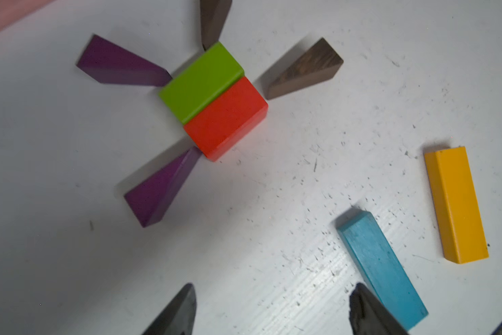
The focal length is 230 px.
Input: Is 200 millimeters more than the distance from the fingertips to the half-built pinwheel seen at (213, 101)? (yes/no)
Output: yes
